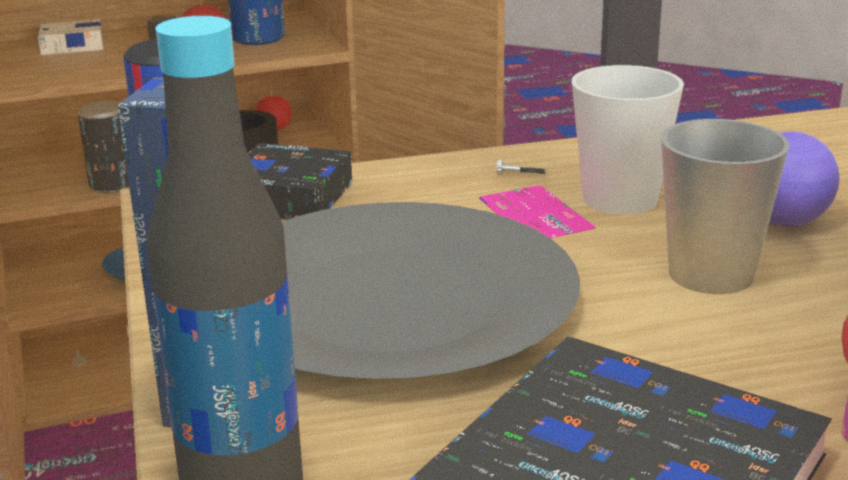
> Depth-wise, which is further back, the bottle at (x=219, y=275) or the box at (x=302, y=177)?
the box
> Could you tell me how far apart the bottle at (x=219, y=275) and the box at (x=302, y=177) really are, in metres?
0.369 m
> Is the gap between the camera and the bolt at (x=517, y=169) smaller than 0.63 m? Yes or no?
no
